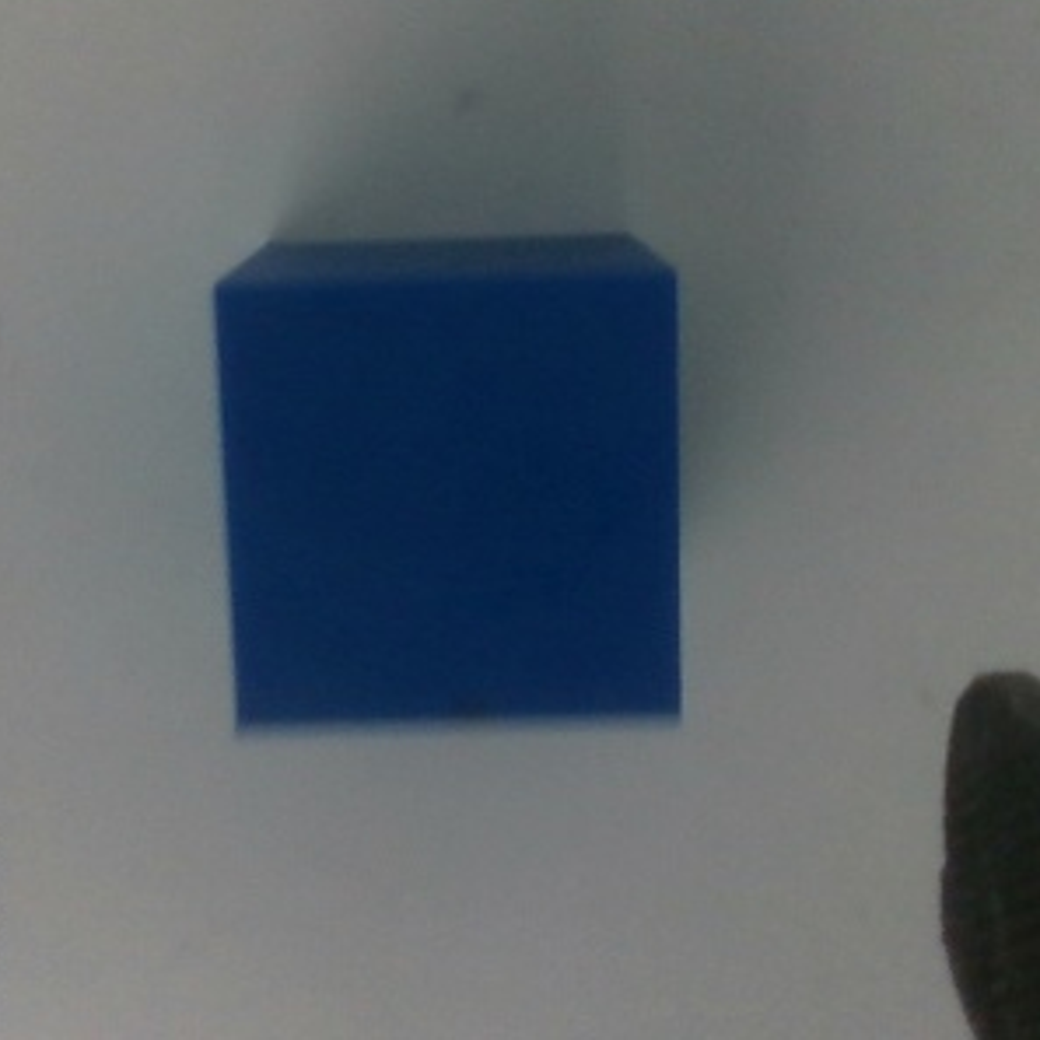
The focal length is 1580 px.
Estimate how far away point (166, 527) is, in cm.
22.5
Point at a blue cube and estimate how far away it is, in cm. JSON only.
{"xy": [453, 481], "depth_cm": 17.0}
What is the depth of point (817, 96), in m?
0.214
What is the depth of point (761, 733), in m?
0.229
